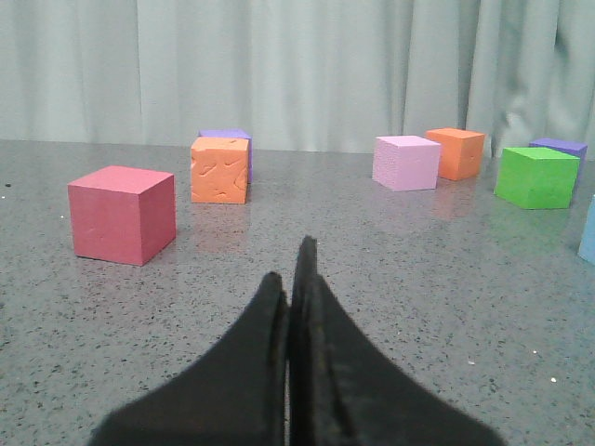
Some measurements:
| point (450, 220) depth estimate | 19.3 inches. |
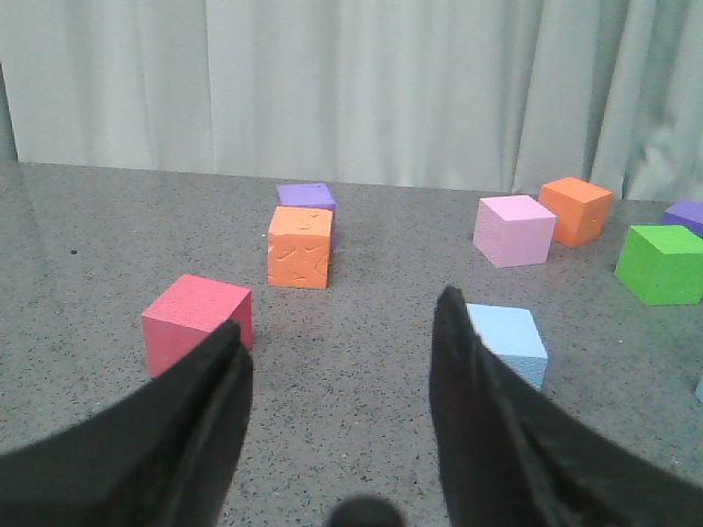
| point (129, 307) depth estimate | 19.9 inches. |
